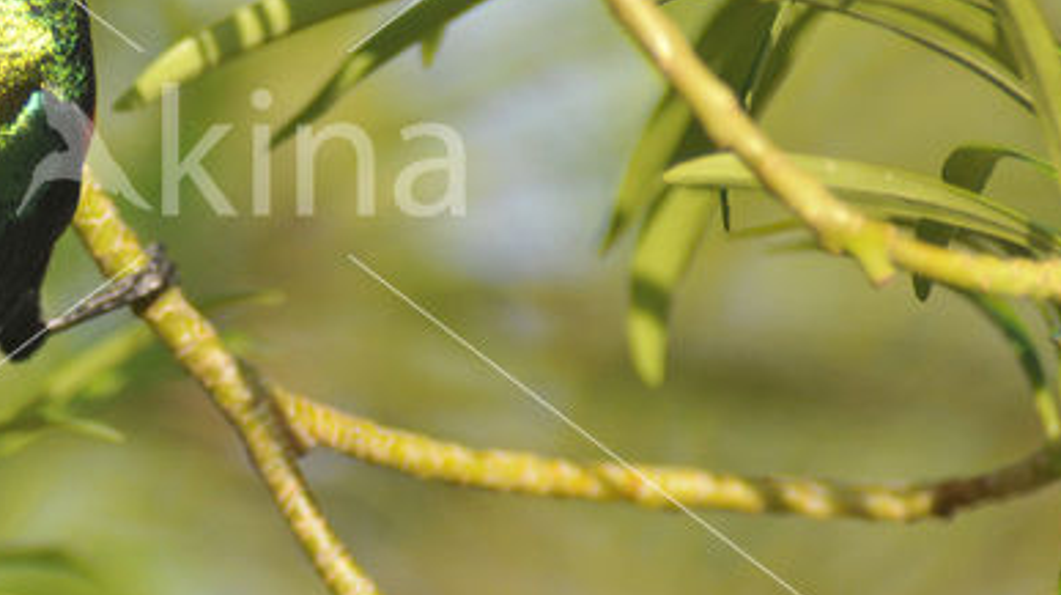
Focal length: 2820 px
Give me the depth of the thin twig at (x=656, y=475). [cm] 31.6 cm
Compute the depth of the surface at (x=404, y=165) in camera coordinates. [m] 0.445 m
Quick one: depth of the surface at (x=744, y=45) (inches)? 12.2 in
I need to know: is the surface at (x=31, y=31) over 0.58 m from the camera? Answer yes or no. no
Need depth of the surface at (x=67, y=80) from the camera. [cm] 34.2 cm
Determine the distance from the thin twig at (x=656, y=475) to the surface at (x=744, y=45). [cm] 4.9 cm
